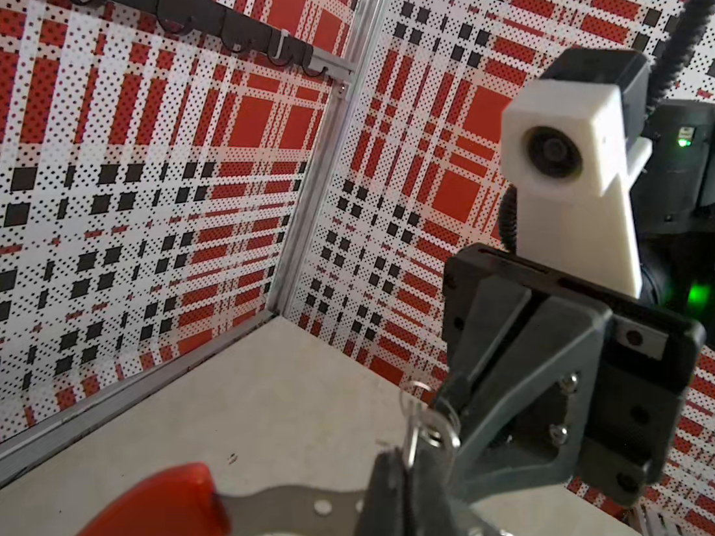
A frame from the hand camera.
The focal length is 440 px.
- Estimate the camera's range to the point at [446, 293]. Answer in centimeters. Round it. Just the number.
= 20
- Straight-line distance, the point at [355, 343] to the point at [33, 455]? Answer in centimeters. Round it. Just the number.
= 51
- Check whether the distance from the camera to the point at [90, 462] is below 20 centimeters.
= no
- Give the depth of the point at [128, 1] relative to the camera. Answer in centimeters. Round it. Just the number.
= 36
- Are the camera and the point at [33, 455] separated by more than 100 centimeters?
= no
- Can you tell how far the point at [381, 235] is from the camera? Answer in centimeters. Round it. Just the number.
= 83
